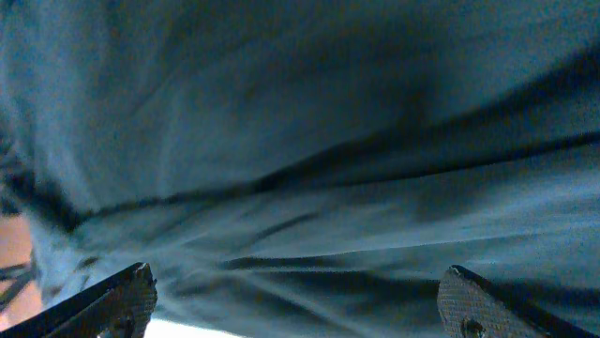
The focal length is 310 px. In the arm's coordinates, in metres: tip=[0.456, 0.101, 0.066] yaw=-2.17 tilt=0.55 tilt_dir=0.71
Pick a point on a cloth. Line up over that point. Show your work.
Cloth: at (303, 150)
Spot straight below the gripper: (371, 200)
Offset right in the picture ≈ -0.041 m
Offset up in the picture ≈ 0.021 m
Picture right, in the arm's axes = (cos(yaw), sin(yaw)) = (cos(-2.17), sin(-2.17)) = (-0.564, -0.826)
Picture up, in the arm's axes = (-sin(yaw), cos(yaw)) = (0.826, -0.564)
Move = offset right × picture right + offset up × picture up = -0.041 × (-0.564, -0.826) + 0.021 × (0.826, -0.564) = (0.040, 0.022) m
Goal = tip + move = (0.456, 0.101) + (0.040, 0.022) = (0.496, 0.123) m
Distance to move = √(0.040² + 0.022²) = 0.046 m
Already lined up (within 0.02 m)? 0.046 ≥ 0.02, so no
